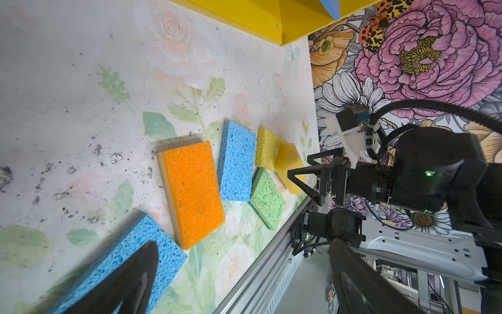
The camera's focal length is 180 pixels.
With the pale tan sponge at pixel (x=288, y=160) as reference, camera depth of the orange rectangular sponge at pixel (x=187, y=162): closer.
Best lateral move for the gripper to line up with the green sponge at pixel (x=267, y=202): right.
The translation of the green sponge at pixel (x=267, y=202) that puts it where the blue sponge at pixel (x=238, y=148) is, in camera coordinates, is 2.3 inches left, 4.0 inches up and 2.2 inches back.
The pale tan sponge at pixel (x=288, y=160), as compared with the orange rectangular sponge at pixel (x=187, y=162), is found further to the right in the image.
